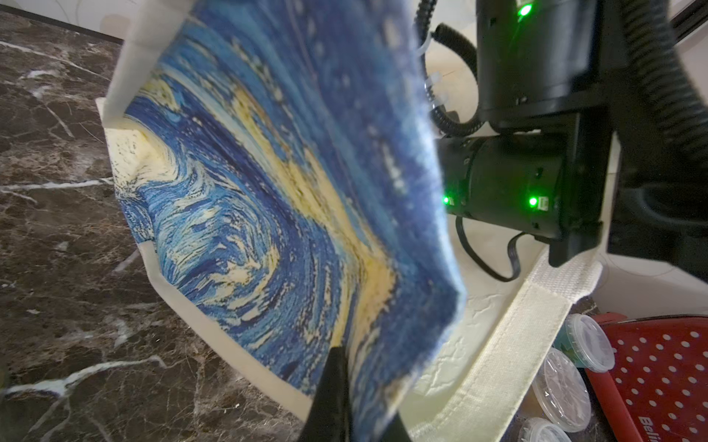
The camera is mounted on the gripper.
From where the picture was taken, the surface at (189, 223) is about 20.0 centimeters away.
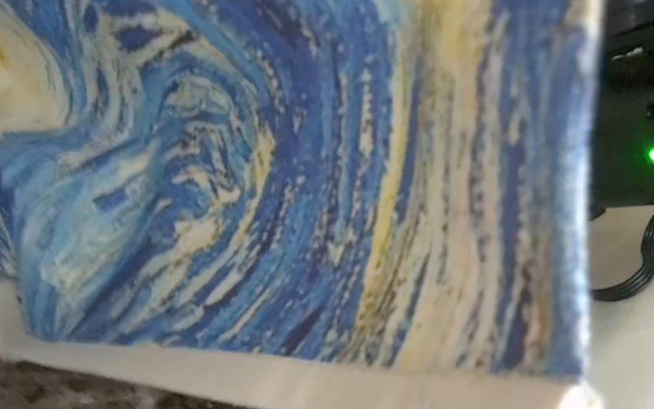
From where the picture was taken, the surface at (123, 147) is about 19.4 centimeters away.
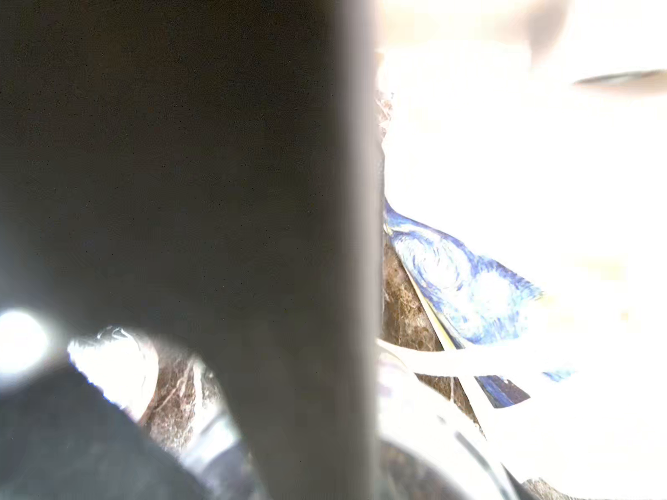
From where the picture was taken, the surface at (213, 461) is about 6.9 centimeters away.
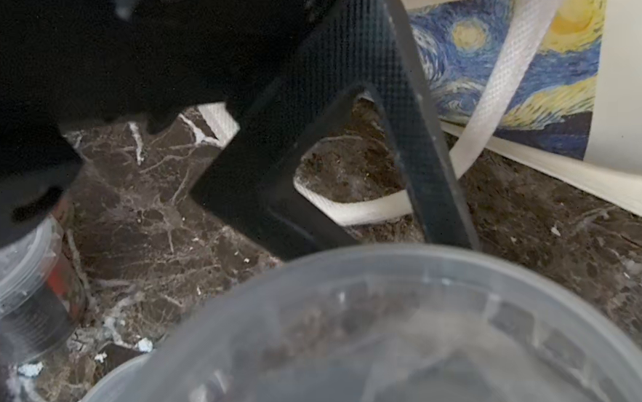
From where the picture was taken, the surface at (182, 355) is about 7.1 centimeters away.
